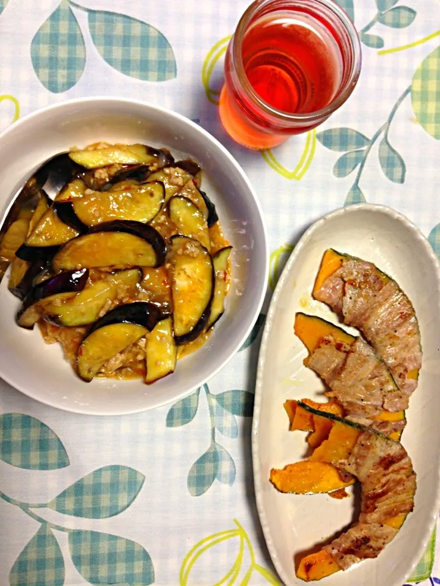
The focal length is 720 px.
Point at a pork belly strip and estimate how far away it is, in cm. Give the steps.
Pixel: (377, 316)
Opposite edges: (342, 262), (417, 383)
Size in pixels = √((417 - 342)² + (383 - 262)²) = 142 px
Physical size ≈ 9.8 cm
Depth = focal length × physical size / size in pixels = 720 × 9.8 / 142 = 49.7 cm
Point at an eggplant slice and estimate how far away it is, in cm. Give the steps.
Pixel: (113, 248)
Opposite edges: (55, 255), (164, 242)
Size in pixels = √((164 - 55)² + (255 - 242)²) = 110 px
Physical size ≈ 6.5 cm
Depth = focal length × physical size / size in pixels = 720 × 6.5 / 110 = 42.5 cm
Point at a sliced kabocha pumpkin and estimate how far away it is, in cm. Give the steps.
Pixel: (376, 494)
Opposite edges: (346, 568), (372, 430)
Size in pixels = √((372 - 346)² + (568 - 430)²) = 140 px
Physical size ≈ 9.5 cm
Depth = focal length × physical size / size in pixels = 720 × 9.5 / 140 = 48.9 cm
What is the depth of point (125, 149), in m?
0.450
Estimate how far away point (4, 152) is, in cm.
42.9
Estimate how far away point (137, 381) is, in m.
0.455
